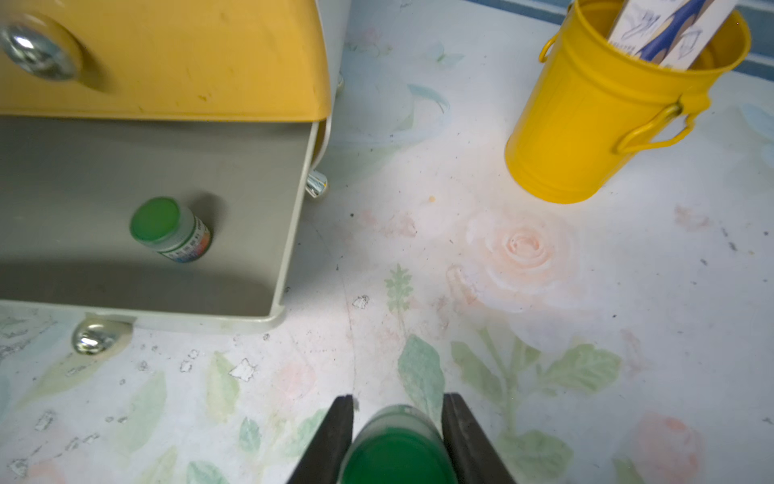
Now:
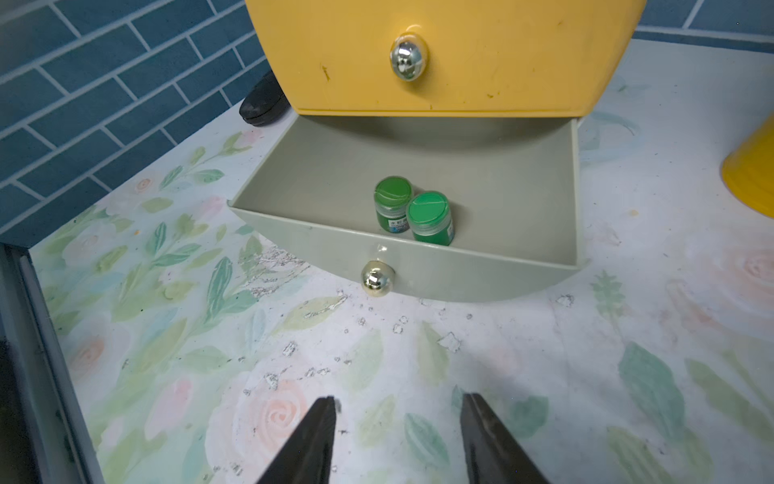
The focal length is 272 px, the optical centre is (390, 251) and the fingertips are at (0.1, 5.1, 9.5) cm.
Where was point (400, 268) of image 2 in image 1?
[135, 317]
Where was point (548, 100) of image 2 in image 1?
[273, 104]
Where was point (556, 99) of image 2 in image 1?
[281, 103]
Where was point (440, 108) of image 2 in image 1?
[152, 110]
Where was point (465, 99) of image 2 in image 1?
[176, 101]
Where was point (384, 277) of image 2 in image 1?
[105, 336]
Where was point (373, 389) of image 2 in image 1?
[152, 444]
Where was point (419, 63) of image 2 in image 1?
[61, 57]
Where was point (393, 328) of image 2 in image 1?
[181, 367]
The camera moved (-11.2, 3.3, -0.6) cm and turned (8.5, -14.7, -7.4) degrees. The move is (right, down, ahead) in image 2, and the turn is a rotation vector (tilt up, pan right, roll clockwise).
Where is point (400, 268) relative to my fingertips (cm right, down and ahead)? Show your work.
Match in image 1: (135, 317)
Lens distortion: small
Corrected for the turn = (135, 317) rotated by (-8.5, 14.7, 7.4) degrees = (229, 320)
Parallax in x = 229 - 400 = -171 px
Pixels from centre = 229 - 390 = -161 px
Depth = (focal length * move right - pixels from centre * move ahead) / parallax = (272 * (-11.2) - (-161) * (-0.6)) / (-171) = (-3046.4 - 96.6) / (-171) = -3143 / (-171) = 18.4 cm
Right of the camera = (x - centre x) * depth / focal length = (400 - 390) * 18.4 / 272 = 0.7 cm
Down from the camera = (y - centre y) * depth / focal length = (268 - 251) * 18.4 / 272 = 1.1 cm
From the fingertips = (right, down, depth) - fingertips = (0.7, 1.1, 18.4) - (0.1, 5.1, 9.5) = (0.6, -4.0, 8.9) cm
Between the fingers? no
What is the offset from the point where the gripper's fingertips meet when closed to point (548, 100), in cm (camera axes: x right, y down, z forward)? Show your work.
Match in image 1: (273, 104)
Lens distortion: small
Corrected for the turn = (273, 104) rotated by (-8.5, 14.7, 7.4) degrees = (368, 152)
Parallax in x = 368 - 548 = -180 px
Pixels from centre = 368 - 390 = -22 px
Depth = (focal length * move right - pixels from centre * move ahead) / parallax = (272 * (-11.2) - (-22) * (-0.6)) / (-180) = (-3046.4 - 13.2) / (-180) = -3059.6 / (-180) = 17.0 cm
Right of the camera ~ 9.9 cm
Down from the camera ~ -8.8 cm
From the fingertips = (right, down, depth) - fingertips = (9.9, -8.8, 17.0) - (0.1, 5.1, 9.5) = (9.8, -13.9, 7.5) cm
Between the fingers? no
